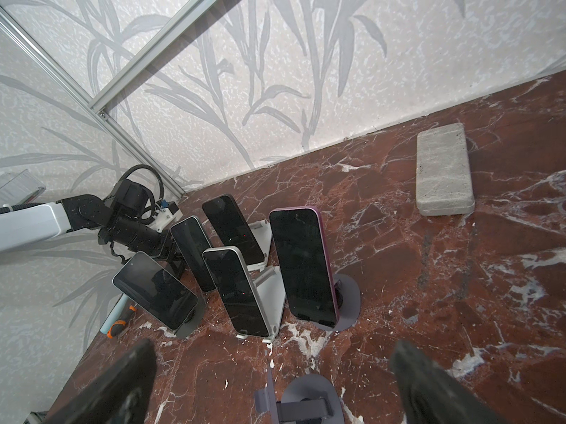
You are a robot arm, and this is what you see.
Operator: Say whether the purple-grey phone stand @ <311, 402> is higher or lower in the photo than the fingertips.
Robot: Lower
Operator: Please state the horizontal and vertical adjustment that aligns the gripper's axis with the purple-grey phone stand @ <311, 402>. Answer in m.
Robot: Right by 0.045 m and down by 0.215 m
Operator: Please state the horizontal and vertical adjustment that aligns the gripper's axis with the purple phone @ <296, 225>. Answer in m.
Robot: Right by 0.028 m and down by 0.052 m
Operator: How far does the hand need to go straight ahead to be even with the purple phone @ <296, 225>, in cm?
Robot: 18.7 cm
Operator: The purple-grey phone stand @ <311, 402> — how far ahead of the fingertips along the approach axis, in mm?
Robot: 92 mm
